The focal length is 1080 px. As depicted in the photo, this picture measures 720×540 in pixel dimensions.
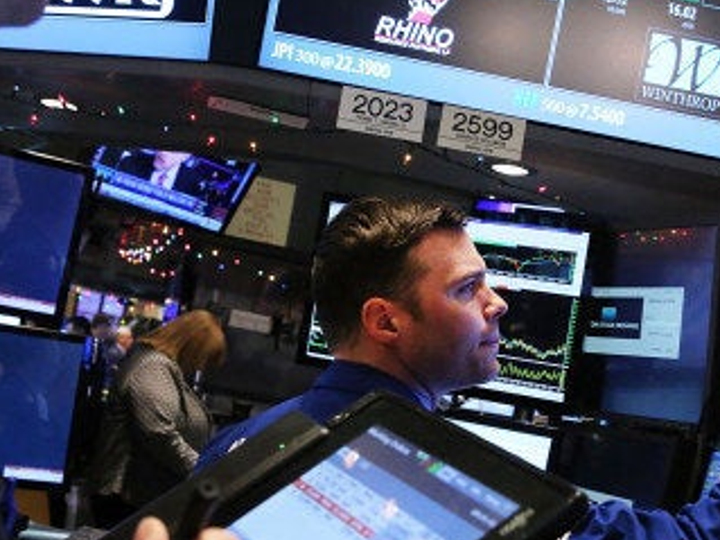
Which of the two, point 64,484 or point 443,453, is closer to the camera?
point 443,453

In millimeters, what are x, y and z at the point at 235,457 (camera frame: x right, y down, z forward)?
(-102, 155, 898)

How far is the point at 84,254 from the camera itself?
32.8 feet

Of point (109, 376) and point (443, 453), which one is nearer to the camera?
point (443, 453)

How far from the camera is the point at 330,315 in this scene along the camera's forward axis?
2.25 metres

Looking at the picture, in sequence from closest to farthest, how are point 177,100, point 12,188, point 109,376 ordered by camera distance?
point 12,188 → point 177,100 → point 109,376

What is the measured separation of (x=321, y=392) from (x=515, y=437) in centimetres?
82

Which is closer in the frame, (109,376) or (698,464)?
(698,464)

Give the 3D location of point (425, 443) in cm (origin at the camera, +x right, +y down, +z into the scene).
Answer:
(6, 16, 101)

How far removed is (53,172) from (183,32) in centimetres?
71

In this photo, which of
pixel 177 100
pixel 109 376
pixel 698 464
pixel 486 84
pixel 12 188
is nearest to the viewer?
pixel 698 464

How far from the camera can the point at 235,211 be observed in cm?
809

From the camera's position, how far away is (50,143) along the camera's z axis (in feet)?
24.0

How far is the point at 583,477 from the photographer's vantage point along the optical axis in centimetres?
242

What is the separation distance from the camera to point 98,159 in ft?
24.6

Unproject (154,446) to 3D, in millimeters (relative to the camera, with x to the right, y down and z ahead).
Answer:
(-832, 716, 4455)

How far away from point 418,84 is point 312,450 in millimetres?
2078

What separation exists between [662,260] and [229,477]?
170 cm

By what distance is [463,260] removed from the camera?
214 centimetres

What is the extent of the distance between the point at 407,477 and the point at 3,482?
0.35 m

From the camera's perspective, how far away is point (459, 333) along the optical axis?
2.09m

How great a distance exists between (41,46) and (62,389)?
3.74 ft

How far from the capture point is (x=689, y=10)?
303cm
